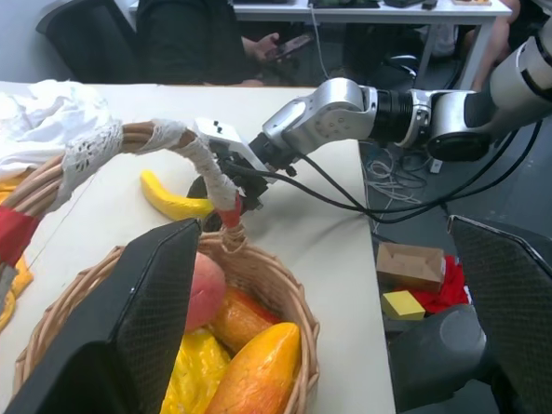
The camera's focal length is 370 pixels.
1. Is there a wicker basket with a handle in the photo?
Yes, a wicker basket with a handle is visible.
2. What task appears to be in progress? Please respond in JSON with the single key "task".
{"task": "handling fruit-like items with robot arms, possibly to place them in a basket"}
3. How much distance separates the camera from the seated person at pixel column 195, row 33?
98 cm
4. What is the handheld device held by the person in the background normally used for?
It appears to be a mobile phone, which is normally used for communication and for viewing digital content.
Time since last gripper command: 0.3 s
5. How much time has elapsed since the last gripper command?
0.3 s
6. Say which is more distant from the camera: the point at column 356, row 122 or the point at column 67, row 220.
The point at column 67, row 220
